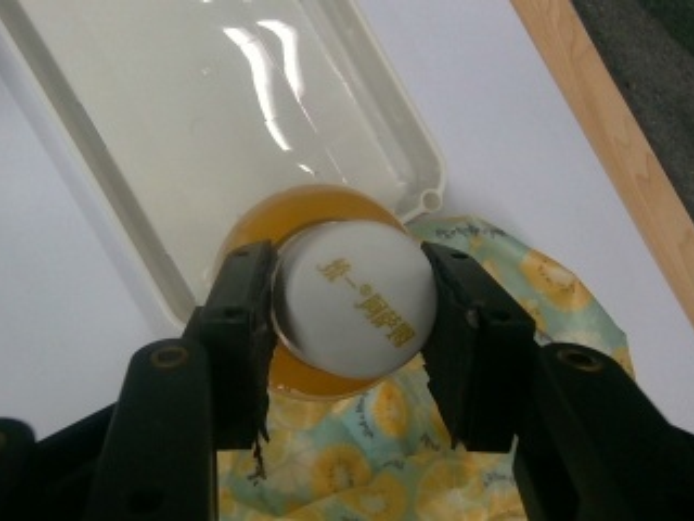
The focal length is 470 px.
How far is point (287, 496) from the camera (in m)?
0.307
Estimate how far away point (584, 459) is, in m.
0.055
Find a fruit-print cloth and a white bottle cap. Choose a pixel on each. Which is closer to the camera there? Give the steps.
Fruit-print cloth: at (361, 461), depth ≈ 33.0 cm
White bottle cap: at (354, 289), depth ≈ 9.2 cm
Compare the depths: 9.2 < 33.0
Closer: white bottle cap
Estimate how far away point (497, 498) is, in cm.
27.1
